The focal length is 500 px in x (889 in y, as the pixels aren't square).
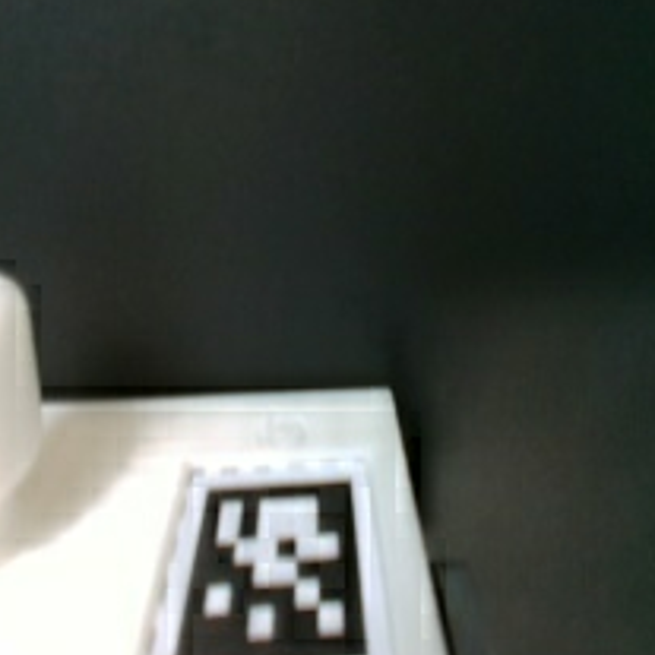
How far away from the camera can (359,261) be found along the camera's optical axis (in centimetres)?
8.2

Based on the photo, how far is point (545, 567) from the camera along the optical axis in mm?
96

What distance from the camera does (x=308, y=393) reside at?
0.09 meters

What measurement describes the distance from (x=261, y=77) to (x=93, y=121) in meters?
0.03

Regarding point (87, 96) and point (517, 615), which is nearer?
point (87, 96)

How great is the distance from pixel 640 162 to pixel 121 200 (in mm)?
83

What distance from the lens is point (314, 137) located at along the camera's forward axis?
7.8 centimetres

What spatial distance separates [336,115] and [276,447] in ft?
0.10

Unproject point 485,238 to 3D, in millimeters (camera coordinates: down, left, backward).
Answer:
(-8, -26, -82)

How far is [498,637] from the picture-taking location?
100mm

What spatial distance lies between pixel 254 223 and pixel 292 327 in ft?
0.04

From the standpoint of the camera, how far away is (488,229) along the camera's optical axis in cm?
8.2

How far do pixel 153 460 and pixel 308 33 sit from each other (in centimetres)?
4.2

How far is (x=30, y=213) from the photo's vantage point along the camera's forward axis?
79mm

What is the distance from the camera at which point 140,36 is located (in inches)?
2.92

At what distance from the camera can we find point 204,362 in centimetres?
8.5

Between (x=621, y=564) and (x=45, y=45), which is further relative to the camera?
(x=621, y=564)

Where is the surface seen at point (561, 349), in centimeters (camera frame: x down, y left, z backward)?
(0.2, -4.0, -8.7)

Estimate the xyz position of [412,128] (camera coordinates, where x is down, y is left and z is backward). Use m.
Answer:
(-0.018, -0.013, -0.078)
